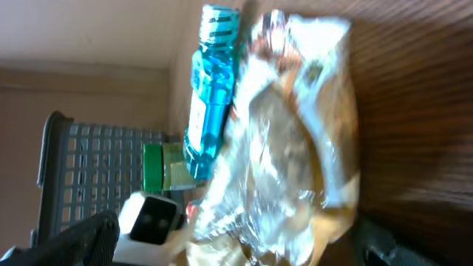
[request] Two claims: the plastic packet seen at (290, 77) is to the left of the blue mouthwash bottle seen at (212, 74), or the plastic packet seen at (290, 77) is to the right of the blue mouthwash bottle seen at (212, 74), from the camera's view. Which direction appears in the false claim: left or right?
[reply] left
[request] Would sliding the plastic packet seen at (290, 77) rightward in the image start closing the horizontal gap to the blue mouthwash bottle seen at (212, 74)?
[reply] no
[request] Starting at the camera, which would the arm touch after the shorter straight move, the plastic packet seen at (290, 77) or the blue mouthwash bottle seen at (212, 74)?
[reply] the plastic packet
